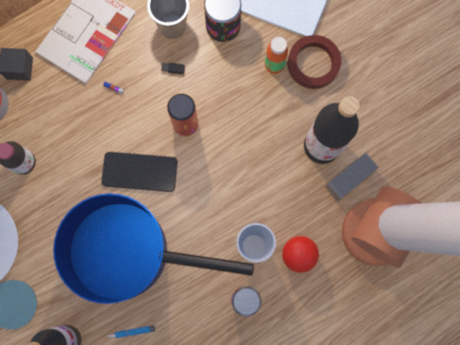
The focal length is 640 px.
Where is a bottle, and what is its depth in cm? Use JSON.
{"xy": [332, 131], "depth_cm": 109.7}
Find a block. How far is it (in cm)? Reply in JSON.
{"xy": [16, 64], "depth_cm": 128.6}
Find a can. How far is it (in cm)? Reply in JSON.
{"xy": [182, 114], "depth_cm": 118.4}
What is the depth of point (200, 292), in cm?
125.9
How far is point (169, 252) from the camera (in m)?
1.160
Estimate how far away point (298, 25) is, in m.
1.345
